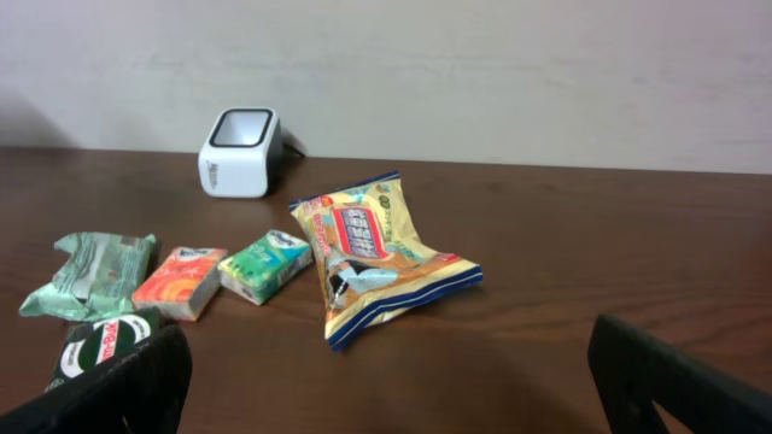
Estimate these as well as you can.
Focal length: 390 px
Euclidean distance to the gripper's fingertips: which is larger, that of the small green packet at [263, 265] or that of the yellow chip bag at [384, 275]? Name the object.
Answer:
small green packet
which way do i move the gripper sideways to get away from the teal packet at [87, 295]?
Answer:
right
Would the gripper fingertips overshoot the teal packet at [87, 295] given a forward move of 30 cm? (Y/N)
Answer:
Y.
